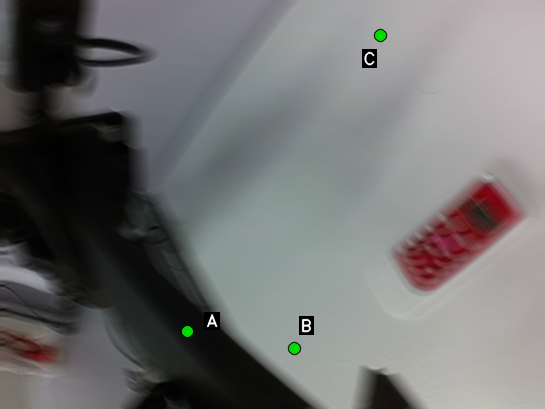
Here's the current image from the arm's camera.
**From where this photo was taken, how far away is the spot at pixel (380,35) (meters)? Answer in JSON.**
{"estimate_m": 0.431}

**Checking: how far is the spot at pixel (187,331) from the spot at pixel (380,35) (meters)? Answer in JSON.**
{"estimate_m": 0.445}

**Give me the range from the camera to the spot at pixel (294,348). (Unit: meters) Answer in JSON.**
{"estimate_m": 0.365}

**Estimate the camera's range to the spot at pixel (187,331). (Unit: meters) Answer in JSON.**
{"estimate_m": 0.080}

